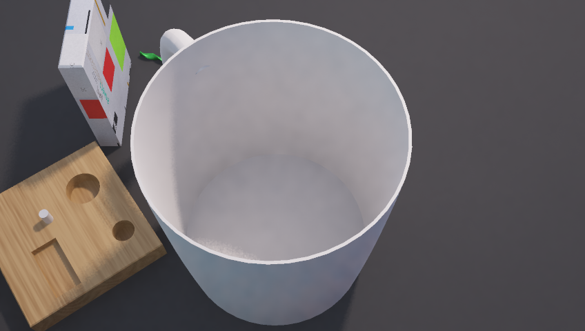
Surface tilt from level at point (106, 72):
90 deg
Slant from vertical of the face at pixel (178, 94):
1 deg
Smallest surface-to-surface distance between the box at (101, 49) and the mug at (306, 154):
0.031 meters
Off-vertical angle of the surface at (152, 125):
1 deg
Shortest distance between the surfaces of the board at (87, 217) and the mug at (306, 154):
0.009 meters
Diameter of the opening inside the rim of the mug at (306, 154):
0.095 meters
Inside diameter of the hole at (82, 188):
0.017 meters
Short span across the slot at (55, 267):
0.012 meters
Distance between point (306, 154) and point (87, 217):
0.112 meters
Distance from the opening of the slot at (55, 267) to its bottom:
0.004 meters
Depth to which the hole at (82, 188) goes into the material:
0.008 meters
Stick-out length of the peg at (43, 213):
0.007 meters
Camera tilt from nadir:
27 deg
